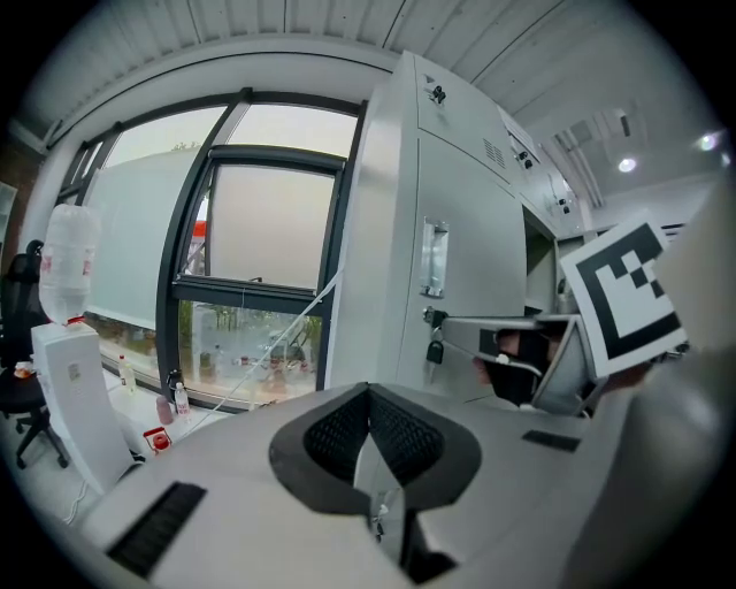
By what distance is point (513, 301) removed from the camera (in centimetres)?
28.3

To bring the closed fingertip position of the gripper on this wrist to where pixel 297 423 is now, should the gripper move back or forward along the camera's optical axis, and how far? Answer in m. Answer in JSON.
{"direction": "back", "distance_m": 0.049}

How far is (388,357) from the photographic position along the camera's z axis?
207 millimetres

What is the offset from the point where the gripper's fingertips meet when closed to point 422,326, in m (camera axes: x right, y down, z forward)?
(0.065, -0.014, 0.109)

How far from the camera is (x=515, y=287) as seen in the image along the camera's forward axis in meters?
0.285

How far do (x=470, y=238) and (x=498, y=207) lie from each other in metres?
0.128

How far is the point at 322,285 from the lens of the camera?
2.936ft

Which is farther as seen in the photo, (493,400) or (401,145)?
(493,400)

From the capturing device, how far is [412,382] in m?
0.217

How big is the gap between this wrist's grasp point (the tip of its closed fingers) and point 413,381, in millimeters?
136

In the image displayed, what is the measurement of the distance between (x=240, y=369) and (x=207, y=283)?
606mm

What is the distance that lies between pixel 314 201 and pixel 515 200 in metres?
1.006

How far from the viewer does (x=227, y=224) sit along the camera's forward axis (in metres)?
0.877

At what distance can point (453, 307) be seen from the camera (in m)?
0.235

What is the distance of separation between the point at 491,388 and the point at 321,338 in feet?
2.491

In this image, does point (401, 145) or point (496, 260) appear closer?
point (401, 145)

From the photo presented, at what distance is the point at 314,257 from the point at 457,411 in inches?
41.15

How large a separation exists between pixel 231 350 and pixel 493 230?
1.372 meters

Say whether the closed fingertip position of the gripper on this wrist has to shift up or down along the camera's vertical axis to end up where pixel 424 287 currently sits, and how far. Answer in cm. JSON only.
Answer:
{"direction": "up", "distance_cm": 6.6}

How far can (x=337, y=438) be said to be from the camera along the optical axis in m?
0.073

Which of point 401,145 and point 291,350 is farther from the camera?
point 291,350

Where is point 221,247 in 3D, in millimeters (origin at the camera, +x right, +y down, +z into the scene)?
(-924, -310, 895)

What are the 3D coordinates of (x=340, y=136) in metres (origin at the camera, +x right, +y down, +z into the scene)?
(-0.170, -1.065, 0.903)

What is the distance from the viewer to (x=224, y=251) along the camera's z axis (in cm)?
90.3

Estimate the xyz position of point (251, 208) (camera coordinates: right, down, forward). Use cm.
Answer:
(-71.4, -54.4, 89.2)

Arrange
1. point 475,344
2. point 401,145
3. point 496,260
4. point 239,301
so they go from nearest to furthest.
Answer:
1. point 475,344
2. point 401,145
3. point 496,260
4. point 239,301

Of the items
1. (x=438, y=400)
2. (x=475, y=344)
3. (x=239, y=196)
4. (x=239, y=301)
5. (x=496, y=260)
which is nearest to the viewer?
(x=438, y=400)
